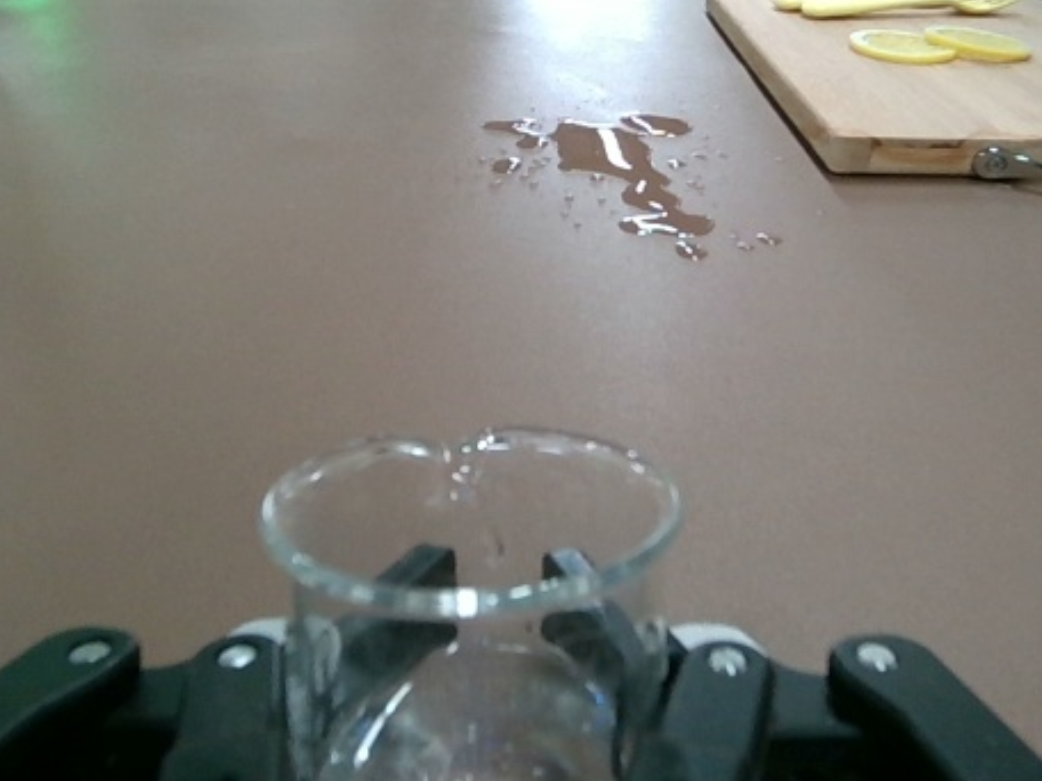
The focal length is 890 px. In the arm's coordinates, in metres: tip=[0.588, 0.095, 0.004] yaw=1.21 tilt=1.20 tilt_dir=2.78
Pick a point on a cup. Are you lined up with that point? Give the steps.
Cup: at (476, 638)
Where the gripper would land if lowered vertically: (507, 589)
Offset right in the image: about -0.005 m
Offset up in the image: about -0.015 m
Image right, in the arm's axes = (cos(yaw), sin(yaw)) = (cos(1.21), sin(1.21)) = (0.353, 0.936)
Image up, in the arm's axes = (-sin(yaw), cos(yaw)) = (-0.936, 0.353)
Move = offset right * image right + offset up * image up = -0.005 * (0.353, 0.936) + (-0.015) * (-0.936, 0.353) = (0.012, -0.010) m
Target = tip + move = (0.588, 0.095) + (0.012, -0.010) = (0.600, 0.085) m
Length of the move = sqrt(0.012^2 + (-0.010)^2) = 0.016 m
Lined up (within 0.02 m)? 0.016 < 0.02, so yes
